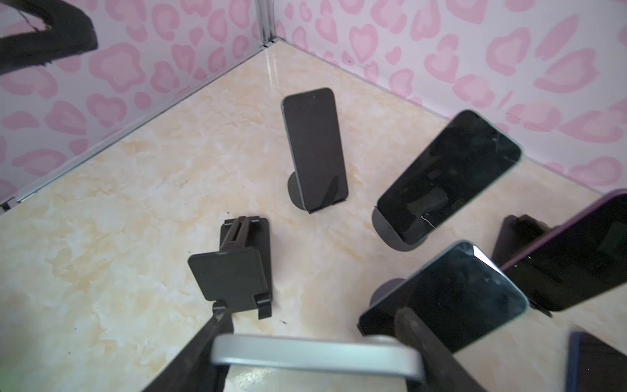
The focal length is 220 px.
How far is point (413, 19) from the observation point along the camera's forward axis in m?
0.42

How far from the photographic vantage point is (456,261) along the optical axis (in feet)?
0.69

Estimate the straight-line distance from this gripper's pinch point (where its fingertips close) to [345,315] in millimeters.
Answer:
210

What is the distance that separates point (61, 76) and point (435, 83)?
69.6cm

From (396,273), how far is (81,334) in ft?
1.31

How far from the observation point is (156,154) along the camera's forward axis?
0.40 metres

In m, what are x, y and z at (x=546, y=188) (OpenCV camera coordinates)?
(0.409, -0.013, 0.383)

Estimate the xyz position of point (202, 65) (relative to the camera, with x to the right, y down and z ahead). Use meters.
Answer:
(-0.277, -0.312, 0.558)

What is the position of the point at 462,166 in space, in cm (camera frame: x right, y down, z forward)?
(15.7, -2.9, 22.8)

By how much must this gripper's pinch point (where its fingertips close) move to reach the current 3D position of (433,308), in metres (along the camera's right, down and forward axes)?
(0.121, 0.053, 0.122)

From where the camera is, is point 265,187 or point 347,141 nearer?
point 265,187

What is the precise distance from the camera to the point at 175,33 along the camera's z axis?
47.7cm

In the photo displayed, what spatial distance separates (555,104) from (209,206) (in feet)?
1.95

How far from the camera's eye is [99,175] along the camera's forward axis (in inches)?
14.57

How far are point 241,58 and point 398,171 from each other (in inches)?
21.27

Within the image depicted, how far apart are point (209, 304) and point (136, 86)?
46.5 centimetres

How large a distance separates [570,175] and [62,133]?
961 millimetres

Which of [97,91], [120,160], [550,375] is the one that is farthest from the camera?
[97,91]

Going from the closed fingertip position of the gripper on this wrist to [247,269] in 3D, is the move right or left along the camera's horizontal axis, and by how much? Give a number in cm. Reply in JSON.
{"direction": "left", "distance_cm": 6.5}

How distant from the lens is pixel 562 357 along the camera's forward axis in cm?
26.1

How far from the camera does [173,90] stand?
531 millimetres

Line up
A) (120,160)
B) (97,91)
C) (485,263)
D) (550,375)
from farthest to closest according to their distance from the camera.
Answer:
(97,91)
(120,160)
(550,375)
(485,263)

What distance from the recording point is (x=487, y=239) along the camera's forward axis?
0.33 metres

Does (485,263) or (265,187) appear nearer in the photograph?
(485,263)

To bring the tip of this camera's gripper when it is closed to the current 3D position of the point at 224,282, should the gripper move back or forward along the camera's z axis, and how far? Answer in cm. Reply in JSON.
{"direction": "forward", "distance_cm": 13.7}

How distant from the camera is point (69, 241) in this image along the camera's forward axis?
315 millimetres
